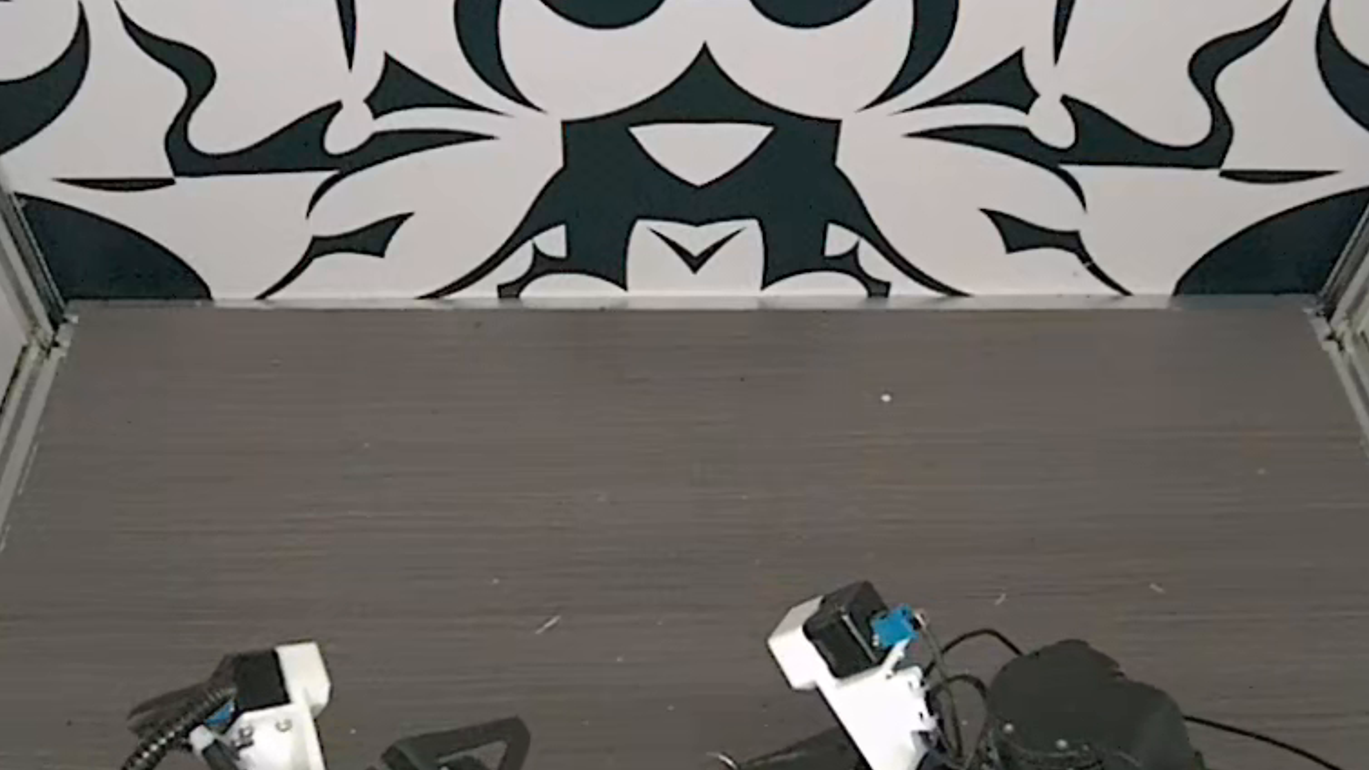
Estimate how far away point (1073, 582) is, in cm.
104.7
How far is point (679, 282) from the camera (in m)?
1.262
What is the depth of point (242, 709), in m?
0.628
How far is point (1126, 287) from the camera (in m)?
1.279
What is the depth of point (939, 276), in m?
1.264
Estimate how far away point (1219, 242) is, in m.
1.235
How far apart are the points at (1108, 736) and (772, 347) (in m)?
0.782
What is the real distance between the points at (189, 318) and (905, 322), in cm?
65.0
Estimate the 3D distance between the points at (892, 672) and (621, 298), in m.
0.729
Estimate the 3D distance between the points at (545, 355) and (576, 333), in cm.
4.5
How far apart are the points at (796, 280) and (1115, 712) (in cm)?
79.3
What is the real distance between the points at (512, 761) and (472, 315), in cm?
64.0
